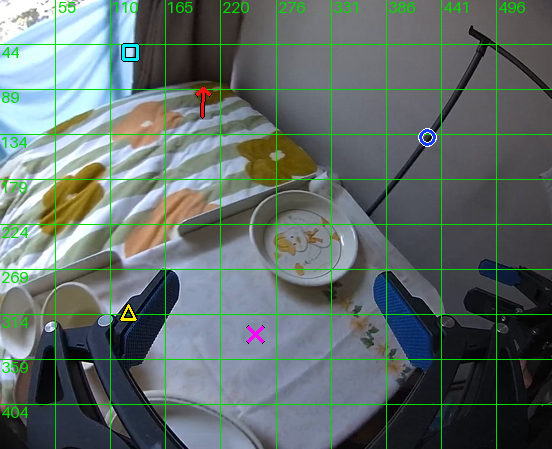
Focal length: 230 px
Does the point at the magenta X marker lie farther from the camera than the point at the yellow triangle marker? Yep
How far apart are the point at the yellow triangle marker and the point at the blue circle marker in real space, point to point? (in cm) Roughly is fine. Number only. 57
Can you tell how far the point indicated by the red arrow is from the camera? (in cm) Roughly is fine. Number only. 96
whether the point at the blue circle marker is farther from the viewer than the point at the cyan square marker Nope
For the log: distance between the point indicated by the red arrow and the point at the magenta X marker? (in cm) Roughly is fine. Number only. 111
